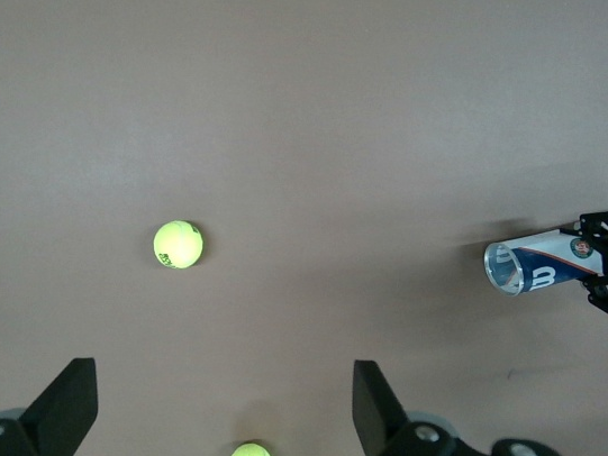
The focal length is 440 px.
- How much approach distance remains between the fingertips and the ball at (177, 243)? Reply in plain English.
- Around 43.1 centimeters forward.
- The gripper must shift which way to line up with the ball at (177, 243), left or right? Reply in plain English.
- Left, I think.
